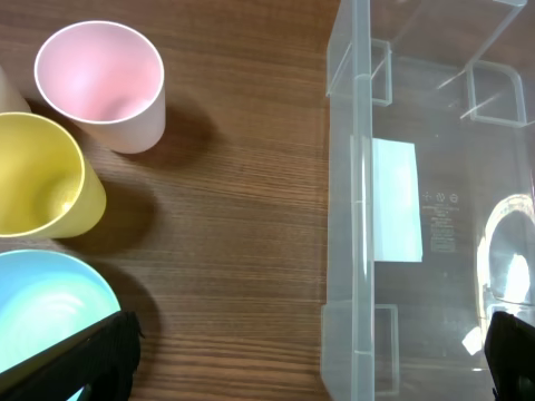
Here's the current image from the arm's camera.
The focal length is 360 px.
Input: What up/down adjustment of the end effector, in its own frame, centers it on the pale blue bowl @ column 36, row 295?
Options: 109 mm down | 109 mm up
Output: 109 mm down
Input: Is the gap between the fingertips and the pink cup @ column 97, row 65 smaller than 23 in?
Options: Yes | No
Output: Yes
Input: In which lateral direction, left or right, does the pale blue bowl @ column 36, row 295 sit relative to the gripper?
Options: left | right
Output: left
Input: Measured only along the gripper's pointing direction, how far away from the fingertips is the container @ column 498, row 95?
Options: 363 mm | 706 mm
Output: 363 mm
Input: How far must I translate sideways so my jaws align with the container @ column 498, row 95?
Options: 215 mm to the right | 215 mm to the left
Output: 215 mm to the right
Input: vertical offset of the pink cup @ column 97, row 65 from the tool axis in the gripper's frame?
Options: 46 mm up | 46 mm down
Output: 46 mm up
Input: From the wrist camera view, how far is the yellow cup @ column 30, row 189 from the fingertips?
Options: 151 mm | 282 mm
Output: 282 mm
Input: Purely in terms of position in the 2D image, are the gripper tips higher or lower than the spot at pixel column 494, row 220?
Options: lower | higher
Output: lower
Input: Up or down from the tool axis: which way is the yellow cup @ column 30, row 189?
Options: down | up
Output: down
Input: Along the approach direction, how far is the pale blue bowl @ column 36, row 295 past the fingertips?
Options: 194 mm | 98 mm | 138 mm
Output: 138 mm
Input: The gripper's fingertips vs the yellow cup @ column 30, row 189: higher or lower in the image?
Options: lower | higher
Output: lower
